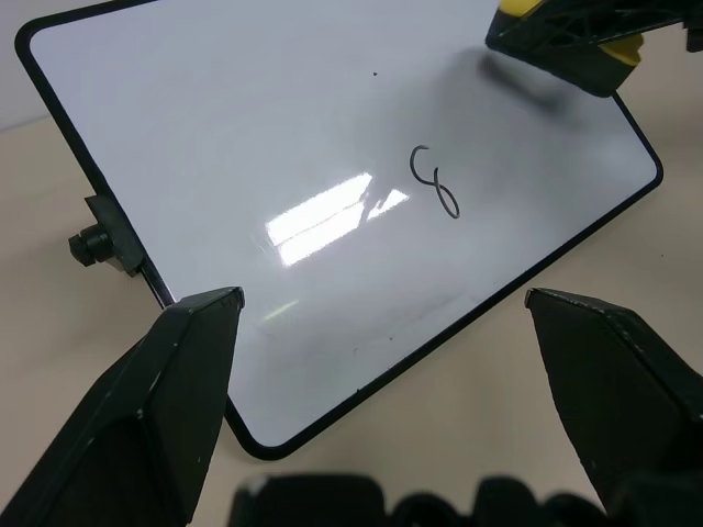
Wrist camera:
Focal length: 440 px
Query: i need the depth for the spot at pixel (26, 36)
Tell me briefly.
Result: Looks like 12.9 cm.
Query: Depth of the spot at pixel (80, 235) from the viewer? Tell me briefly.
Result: Close to 12.0 cm.
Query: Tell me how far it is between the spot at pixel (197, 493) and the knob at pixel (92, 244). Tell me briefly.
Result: Somewhere around 7.8 cm.
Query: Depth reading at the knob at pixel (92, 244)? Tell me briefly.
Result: Approximately 11.8 cm.
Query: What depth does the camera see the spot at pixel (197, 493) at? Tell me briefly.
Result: 7.2 cm.
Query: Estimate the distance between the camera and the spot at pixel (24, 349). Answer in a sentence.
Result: It's roughly 18.0 cm from the lens.
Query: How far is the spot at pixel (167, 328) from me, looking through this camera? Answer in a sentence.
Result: I'd estimate 7.1 cm.
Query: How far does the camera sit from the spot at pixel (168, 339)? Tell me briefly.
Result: About 6.8 cm.
